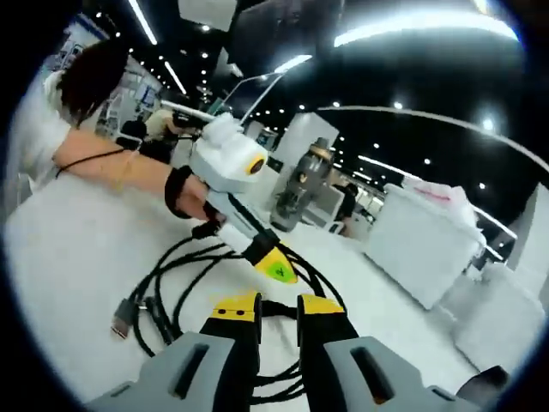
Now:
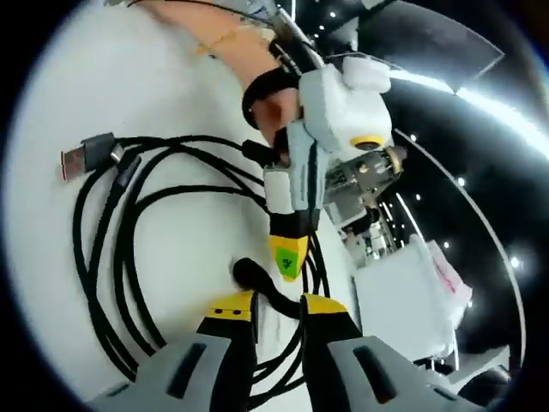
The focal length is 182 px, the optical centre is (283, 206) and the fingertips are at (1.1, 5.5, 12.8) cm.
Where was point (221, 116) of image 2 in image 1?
[170, 223]
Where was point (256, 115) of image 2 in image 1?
[183, 209]
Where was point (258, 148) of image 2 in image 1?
[202, 227]
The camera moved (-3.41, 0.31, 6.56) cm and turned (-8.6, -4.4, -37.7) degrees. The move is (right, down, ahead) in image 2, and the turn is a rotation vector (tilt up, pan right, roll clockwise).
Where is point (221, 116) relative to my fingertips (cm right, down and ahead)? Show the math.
Same point in image 1: (170, 223)
Lens distortion: too large to triangulate
Estimated depth ≈ 18.8 cm
Right of the camera ≈ -7.4 cm
Down from the camera ≈ -10.7 cm
Offset = (right, down, depth) − fingertips = (-7.4, -10.7, 18.8) − (1.1, 5.5, 12.8) = (-8.5, -16.2, 6.0) cm
Between the fingers? no
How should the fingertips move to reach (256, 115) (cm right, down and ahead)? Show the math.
Same point in image 1: (183, 209)
Lens distortion: too large to triangulate
Estimated depth ≈ 14.5 cm
Right of the camera ≈ -2.5 cm
Down from the camera ≈ -8.1 cm
Offset = (right, down, depth) − fingertips = (-2.5, -8.1, 14.5) − (1.1, 5.5, 12.8) = (-3.6, -13.6, 1.7) cm
Between the fingers? no
